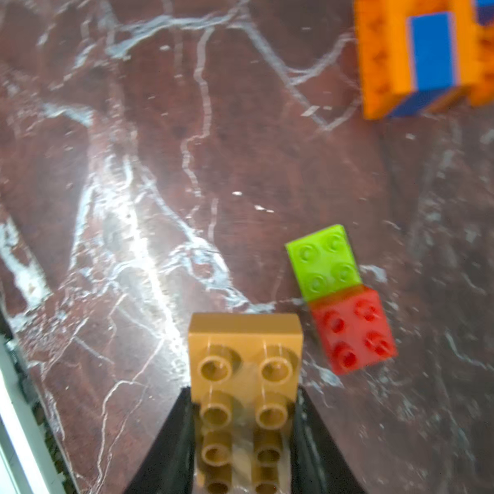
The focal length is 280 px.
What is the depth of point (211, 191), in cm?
16.5
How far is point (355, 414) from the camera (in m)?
0.17
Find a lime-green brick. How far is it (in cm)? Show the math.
Pixel: (320, 252)
Edge pixels: (295, 273), (352, 252)
Size in the image = √((352 − 295)² + (273 − 252)²) = 61 px
True size ≈ 3.3 cm
Distance from the camera = focal length × true size / size in the image = 280 × 3.3 / 61 = 15.1 cm
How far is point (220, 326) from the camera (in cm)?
7.8
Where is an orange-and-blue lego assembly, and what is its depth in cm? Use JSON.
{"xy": [438, 50], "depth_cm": 12.7}
